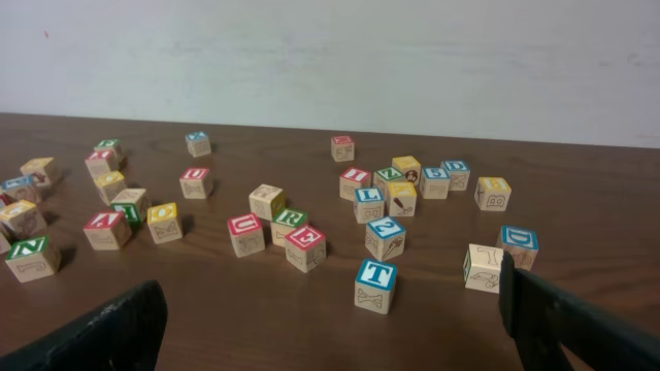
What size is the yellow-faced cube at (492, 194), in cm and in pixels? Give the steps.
Real size ≈ 4.0 cm
Edges: (492, 177), (492, 210)
Apparent size = 210 − 177 = 33 px
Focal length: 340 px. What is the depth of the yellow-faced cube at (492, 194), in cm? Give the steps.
Depth = focal length × real size ÷ apparent size = 340 × 4.0 ÷ 33 = 41.2 cm
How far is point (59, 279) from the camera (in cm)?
32.4
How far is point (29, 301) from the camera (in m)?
0.302
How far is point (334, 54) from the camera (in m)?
0.562
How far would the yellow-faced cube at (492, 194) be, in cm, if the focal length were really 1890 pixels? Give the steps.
Depth = focal length × real size ÷ apparent size = 1890 × 4.0 ÷ 33 = 229.1 cm
